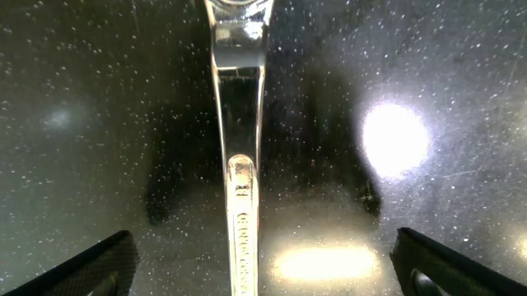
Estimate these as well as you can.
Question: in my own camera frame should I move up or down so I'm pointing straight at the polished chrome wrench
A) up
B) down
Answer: A

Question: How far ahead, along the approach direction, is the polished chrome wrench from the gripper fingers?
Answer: 1.8 centimeters.

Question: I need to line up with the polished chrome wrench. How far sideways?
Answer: 0.7 centimeters left.

